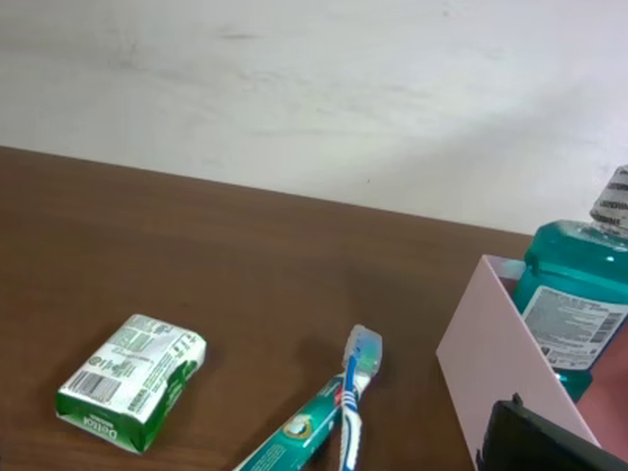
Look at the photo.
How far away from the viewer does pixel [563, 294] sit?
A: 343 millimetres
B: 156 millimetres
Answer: A
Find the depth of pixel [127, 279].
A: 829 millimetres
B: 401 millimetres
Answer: B
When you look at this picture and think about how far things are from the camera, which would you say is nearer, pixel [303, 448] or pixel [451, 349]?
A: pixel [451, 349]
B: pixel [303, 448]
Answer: B
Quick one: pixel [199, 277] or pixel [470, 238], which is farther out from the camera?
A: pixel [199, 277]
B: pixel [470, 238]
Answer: B
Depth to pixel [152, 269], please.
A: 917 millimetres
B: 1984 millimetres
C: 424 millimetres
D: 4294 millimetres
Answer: C
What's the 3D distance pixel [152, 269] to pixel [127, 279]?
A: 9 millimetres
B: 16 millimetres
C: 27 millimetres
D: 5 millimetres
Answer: C
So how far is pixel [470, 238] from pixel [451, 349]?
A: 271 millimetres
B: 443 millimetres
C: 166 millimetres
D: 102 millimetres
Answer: A
